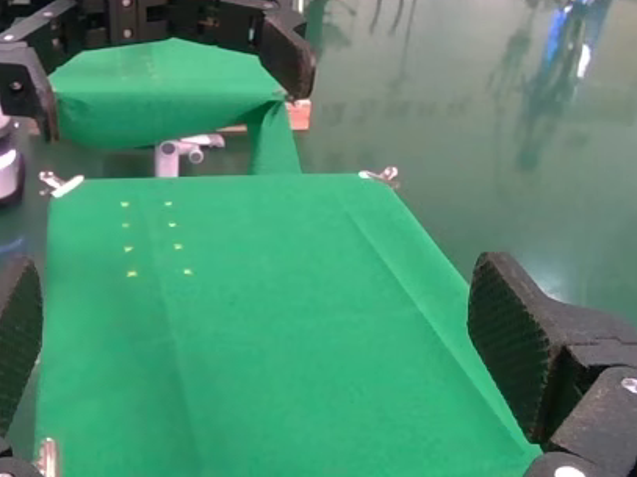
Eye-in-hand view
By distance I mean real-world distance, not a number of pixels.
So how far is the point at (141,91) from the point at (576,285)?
119 cm

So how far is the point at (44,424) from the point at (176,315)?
21 cm

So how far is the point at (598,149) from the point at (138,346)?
214 cm

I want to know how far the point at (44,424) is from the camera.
65 cm

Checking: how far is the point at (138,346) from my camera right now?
76 cm

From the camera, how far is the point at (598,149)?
251 cm

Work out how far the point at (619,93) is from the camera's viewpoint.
297 cm

